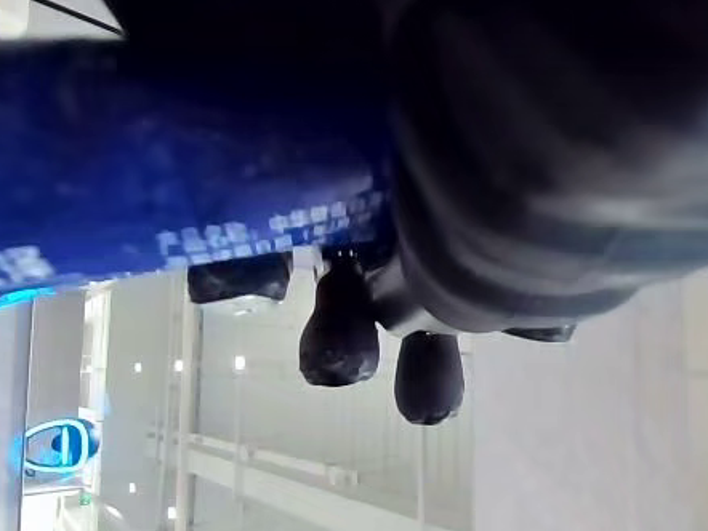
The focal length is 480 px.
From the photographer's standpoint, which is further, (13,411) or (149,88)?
(13,411)

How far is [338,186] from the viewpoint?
0.278ft

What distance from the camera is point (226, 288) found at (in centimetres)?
13.8

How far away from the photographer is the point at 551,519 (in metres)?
1.225

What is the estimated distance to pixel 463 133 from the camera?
0.216 feet

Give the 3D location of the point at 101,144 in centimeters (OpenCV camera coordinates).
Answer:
(-3.2, -1.5, 6.9)

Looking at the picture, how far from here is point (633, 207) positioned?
5.9cm

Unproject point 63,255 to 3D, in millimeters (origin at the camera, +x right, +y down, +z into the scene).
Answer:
(-40, -1, 73)

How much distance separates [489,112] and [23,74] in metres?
0.060

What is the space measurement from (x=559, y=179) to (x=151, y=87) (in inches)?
2.17

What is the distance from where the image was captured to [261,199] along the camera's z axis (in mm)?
79

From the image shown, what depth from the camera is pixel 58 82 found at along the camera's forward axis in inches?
2.81

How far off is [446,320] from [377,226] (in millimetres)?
23

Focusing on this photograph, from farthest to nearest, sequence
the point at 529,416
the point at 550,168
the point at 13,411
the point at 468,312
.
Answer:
1. the point at 529,416
2. the point at 13,411
3. the point at 468,312
4. the point at 550,168

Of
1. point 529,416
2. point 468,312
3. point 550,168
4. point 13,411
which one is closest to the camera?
point 550,168

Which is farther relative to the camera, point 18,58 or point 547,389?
point 547,389

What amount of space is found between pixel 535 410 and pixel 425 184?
1283mm

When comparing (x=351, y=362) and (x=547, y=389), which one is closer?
(x=351, y=362)

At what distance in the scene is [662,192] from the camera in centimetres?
5.8

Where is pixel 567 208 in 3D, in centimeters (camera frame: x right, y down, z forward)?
(2.8, -0.7, 6.2)

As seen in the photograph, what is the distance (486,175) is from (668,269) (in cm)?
3.1

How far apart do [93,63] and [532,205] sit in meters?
0.061

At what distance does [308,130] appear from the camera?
8.1 cm
